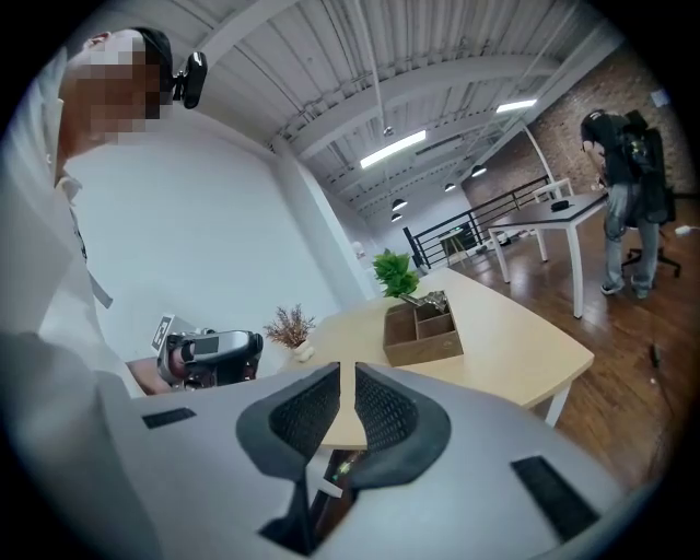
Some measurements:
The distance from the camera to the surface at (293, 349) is 28.3 inches.
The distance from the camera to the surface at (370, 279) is 92.9 inches.
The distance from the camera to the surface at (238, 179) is 40.9 inches.
